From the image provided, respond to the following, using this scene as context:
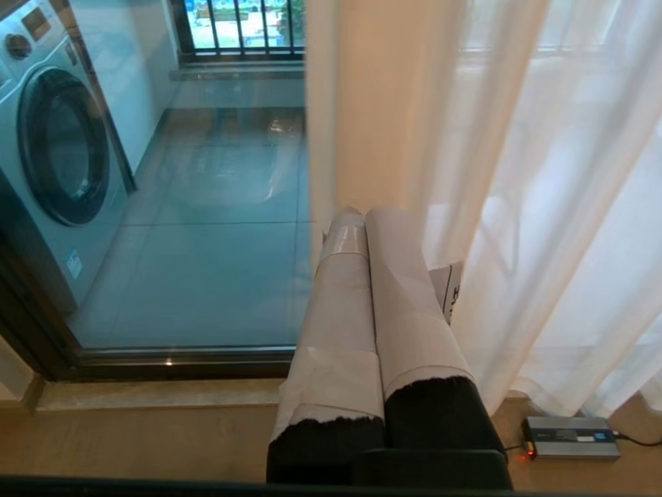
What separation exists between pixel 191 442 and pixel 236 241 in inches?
23.75

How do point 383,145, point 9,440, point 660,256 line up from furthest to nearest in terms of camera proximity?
1. point 9,440
2. point 660,256
3. point 383,145

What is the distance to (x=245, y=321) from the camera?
1197mm

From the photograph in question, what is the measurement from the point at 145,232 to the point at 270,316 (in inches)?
15.09

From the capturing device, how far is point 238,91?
0.744 m

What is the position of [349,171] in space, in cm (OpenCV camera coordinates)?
(2.6, -10.5, 61.9)

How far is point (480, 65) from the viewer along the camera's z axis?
553mm

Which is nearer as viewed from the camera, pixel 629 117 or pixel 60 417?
pixel 629 117

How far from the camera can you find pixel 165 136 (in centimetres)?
84.9

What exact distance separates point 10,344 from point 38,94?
2.313 ft

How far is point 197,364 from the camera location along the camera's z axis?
4.231 ft

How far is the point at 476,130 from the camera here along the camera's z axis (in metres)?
0.617

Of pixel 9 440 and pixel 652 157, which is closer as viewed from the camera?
pixel 652 157

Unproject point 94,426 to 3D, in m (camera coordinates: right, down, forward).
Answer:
(-0.652, 0.491, 1.213)

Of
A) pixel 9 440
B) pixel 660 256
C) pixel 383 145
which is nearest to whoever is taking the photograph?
pixel 383 145

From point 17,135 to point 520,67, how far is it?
833 mm

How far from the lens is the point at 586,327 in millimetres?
1029

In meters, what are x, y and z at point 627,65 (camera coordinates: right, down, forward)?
(0.398, -0.245, 0.596)

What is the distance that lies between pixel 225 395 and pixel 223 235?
55.4 centimetres

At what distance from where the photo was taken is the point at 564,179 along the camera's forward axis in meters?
0.731

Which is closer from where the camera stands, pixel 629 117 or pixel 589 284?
pixel 629 117

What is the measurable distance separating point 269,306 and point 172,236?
0.306 m

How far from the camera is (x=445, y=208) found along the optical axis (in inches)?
28.11
